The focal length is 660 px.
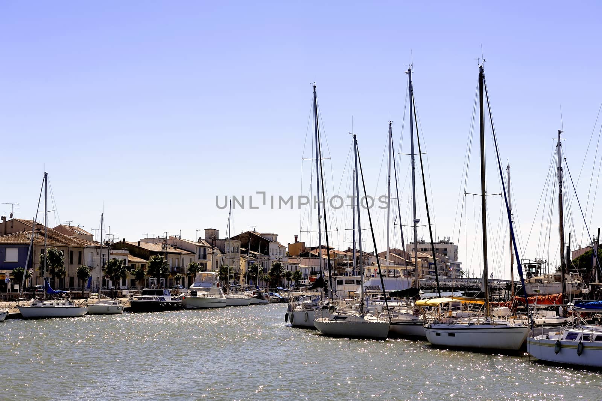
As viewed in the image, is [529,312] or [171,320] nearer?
[529,312]

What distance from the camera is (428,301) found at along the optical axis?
41.1m

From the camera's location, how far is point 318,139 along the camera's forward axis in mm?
56719

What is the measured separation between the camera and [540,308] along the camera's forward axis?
43.8m

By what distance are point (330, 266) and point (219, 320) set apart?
1678 cm

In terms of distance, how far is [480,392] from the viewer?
25.2 meters

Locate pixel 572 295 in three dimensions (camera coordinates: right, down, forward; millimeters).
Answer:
(26968, 9382, 65625)

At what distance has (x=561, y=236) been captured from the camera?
41812 millimetres

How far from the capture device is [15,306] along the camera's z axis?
6450 centimetres

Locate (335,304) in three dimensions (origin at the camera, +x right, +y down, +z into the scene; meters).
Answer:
(2.67, 8.05, 51.22)

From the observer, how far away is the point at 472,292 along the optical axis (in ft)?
257

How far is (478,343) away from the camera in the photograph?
34188 millimetres

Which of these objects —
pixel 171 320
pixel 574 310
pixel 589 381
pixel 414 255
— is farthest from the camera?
pixel 171 320

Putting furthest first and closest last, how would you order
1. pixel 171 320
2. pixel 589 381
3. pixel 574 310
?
pixel 171 320 → pixel 574 310 → pixel 589 381

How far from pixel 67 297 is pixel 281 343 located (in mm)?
40929

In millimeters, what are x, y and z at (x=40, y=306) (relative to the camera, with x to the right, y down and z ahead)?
(-24195, 9818, 61344)

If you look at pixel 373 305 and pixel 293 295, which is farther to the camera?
pixel 293 295

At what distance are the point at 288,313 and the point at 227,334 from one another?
7641 mm

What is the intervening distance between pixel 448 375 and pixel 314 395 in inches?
266

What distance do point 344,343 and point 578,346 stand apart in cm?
1480

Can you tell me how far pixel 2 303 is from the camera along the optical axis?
2682 inches

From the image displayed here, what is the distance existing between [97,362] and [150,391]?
28.9 feet

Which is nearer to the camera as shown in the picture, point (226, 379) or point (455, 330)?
point (226, 379)
